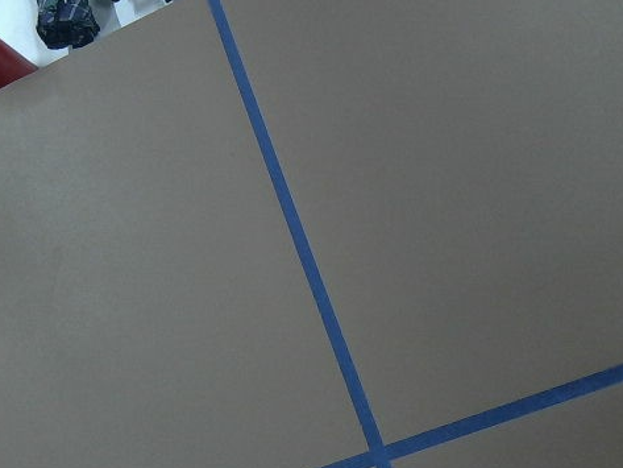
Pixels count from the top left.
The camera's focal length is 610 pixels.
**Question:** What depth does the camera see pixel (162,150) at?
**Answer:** About 49.2 cm.

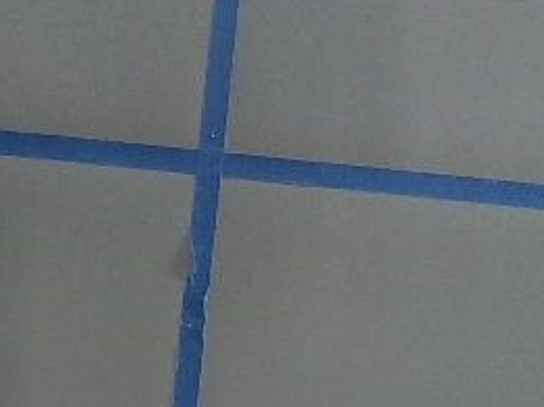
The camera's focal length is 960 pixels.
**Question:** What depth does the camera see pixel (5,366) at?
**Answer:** About 36.9 cm.

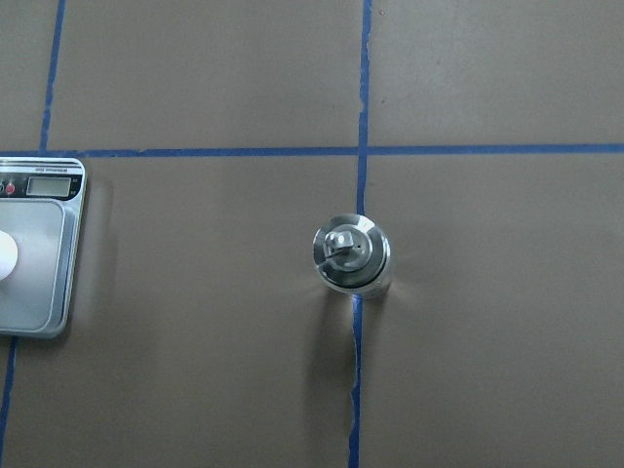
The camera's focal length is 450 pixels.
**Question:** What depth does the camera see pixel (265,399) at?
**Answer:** About 46.7 cm.

